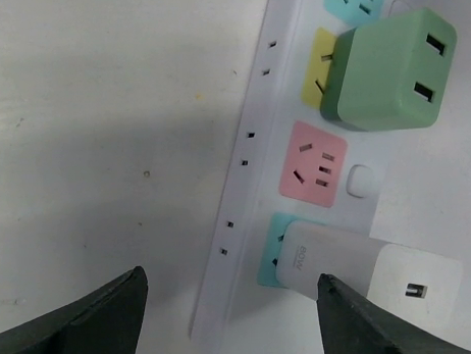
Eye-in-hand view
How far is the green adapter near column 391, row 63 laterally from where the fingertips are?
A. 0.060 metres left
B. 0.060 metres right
B
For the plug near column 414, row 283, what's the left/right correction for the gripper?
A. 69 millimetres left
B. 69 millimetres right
B
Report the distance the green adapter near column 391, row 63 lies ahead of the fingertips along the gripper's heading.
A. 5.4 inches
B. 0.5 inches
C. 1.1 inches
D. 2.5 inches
D
